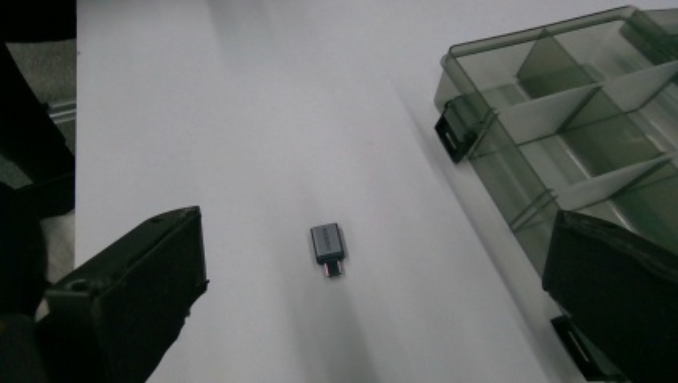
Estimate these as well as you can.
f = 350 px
- estimated depth of the small adapter at (328, 248): 17.2 cm
- the small adapter at (328, 248) real-world length: 2.5 cm
- estimated width of the small adapter at (328, 248): 1.3 cm
